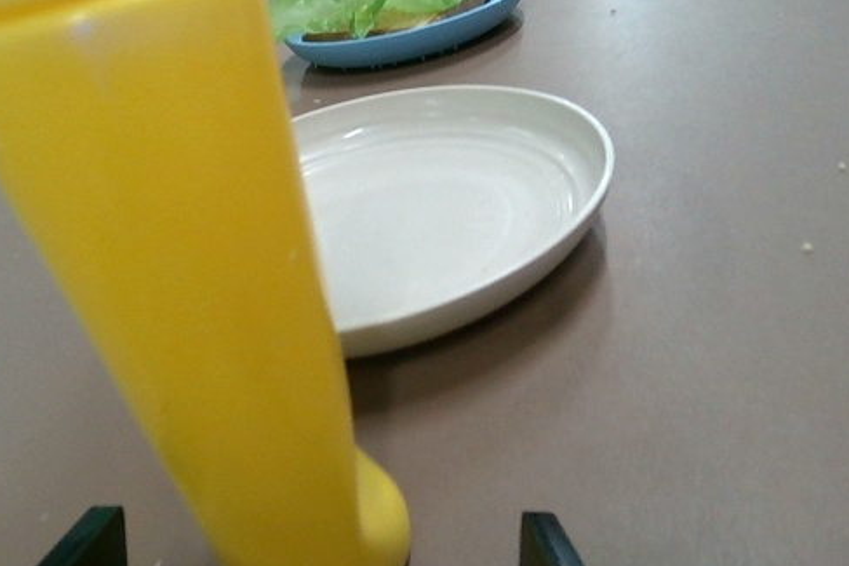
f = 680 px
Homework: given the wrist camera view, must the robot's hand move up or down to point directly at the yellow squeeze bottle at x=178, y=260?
Up.

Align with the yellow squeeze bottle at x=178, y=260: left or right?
Left.

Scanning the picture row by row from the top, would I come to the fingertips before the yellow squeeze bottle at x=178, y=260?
No.

